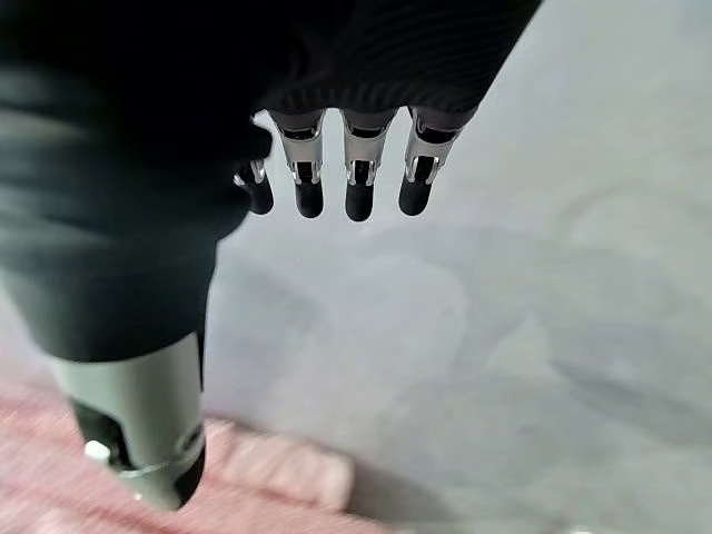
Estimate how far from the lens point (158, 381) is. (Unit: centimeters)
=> Somewhere near 7.4 centimeters.
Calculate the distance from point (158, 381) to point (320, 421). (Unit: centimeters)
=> Around 27.2 centimeters, point to point.
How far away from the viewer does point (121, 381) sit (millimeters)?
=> It's 71 millimeters away.
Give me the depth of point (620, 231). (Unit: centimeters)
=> That's 28.4 centimeters.
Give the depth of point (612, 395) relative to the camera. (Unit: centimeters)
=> The depth is 34.0 centimeters.
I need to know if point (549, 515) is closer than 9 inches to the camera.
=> no
